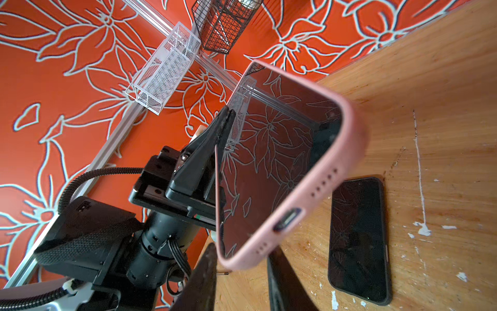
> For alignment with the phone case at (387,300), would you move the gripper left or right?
right
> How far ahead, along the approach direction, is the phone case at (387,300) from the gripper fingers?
4.3 centimetres
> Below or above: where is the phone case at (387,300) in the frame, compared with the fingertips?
below
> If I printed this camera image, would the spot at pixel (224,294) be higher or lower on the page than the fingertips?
lower
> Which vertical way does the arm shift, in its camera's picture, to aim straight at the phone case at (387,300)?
down
